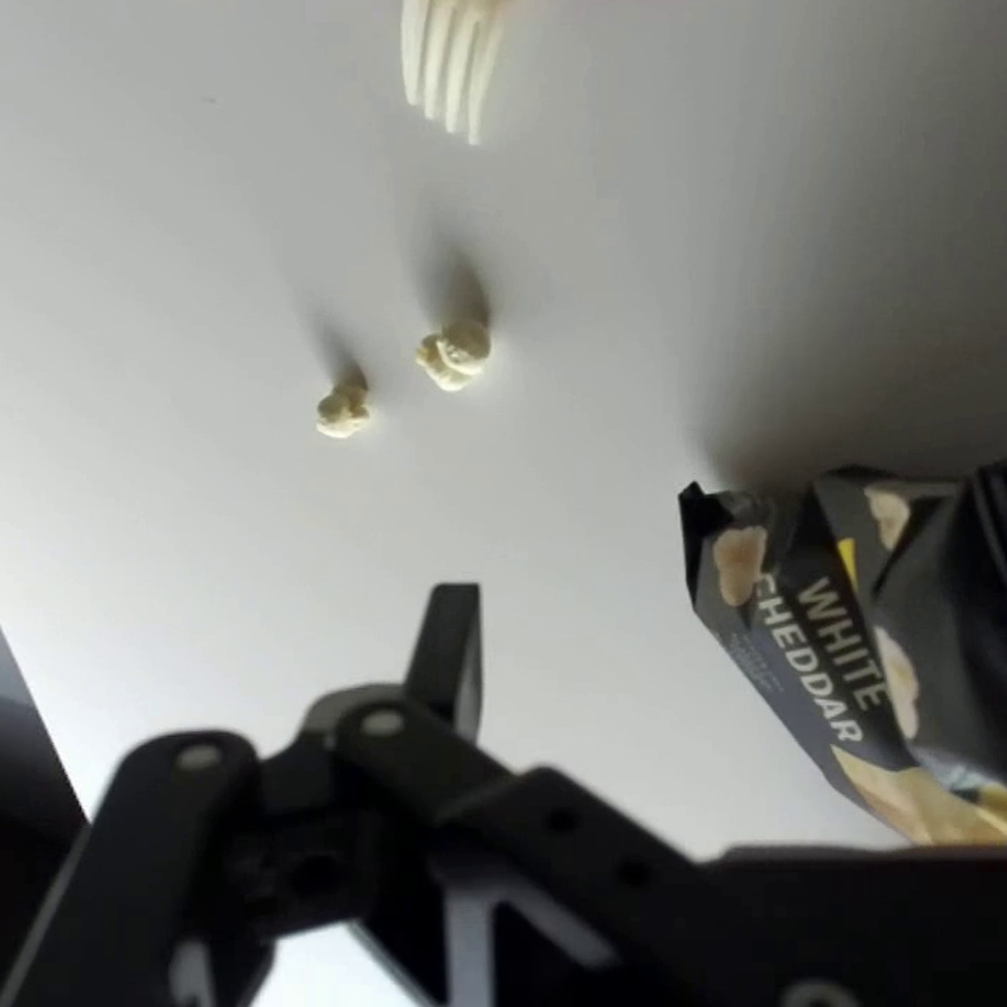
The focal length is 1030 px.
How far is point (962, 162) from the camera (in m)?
0.207
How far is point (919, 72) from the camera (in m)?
0.203
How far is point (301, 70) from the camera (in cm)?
26.8
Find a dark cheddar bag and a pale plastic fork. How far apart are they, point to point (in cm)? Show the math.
Dark cheddar bag: at (1002, 690), depth: about 15.6 cm
Pale plastic fork: at (442, 88), depth: about 24.5 cm
Gap across the image: about 15.9 cm
Depth gap = 24.5 - 15.6 = 8.9 cm
Straight-line distance = sqrt(gap across the image^2 + depth gap^2) = sqrt(15.9^2 + 8.9^2) = 18.2 cm
